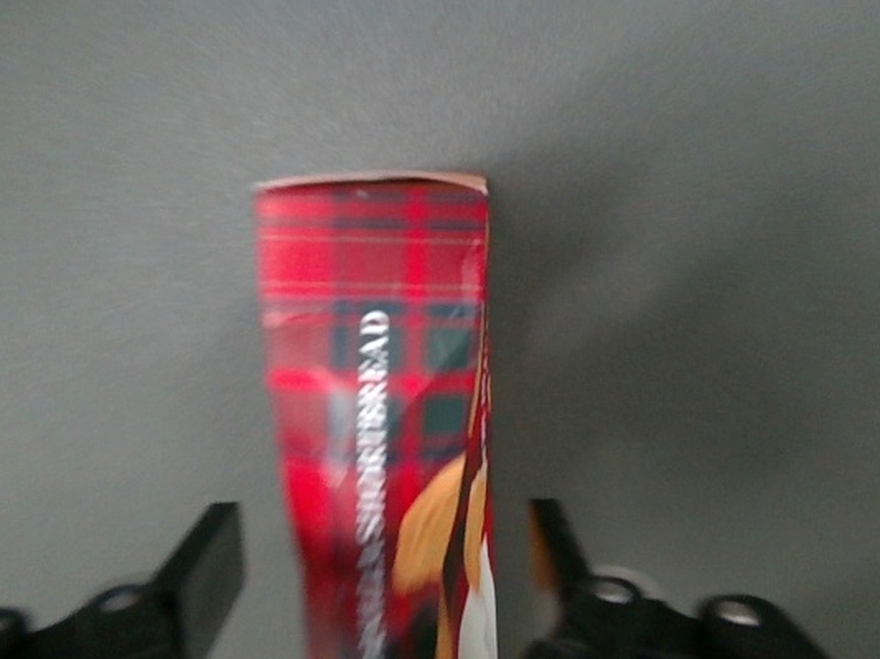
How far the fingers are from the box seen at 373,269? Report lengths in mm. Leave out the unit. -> 75
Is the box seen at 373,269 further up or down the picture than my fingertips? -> up
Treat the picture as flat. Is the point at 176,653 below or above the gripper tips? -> below
